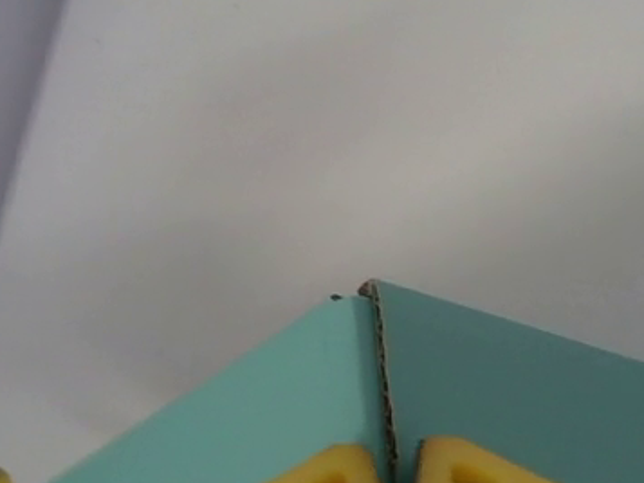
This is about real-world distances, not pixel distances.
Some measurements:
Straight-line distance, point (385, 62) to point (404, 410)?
Approx. 0.204m
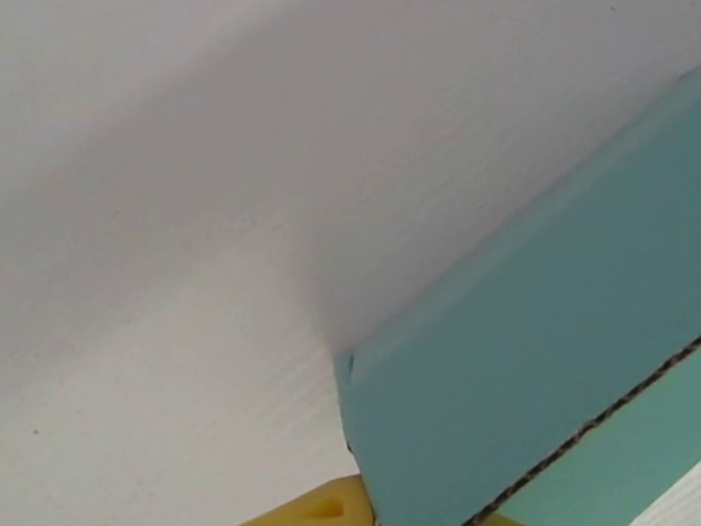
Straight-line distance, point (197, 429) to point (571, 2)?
Approx. 0.184m
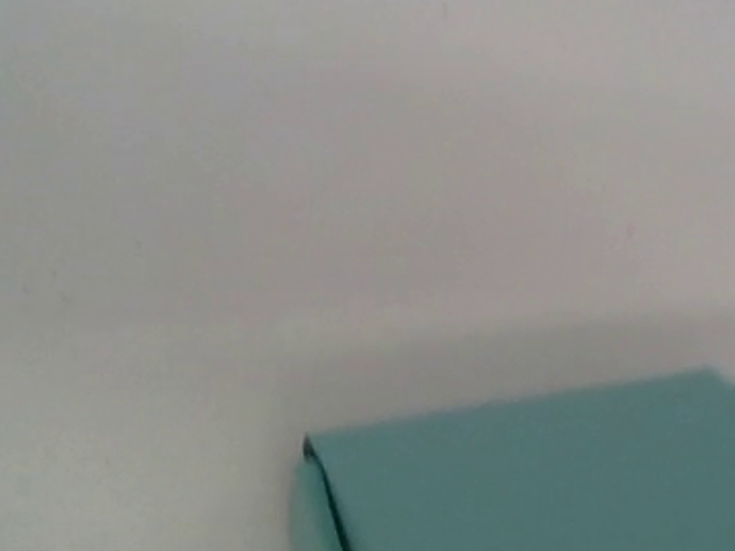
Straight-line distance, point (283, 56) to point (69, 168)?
Approx. 0.085m
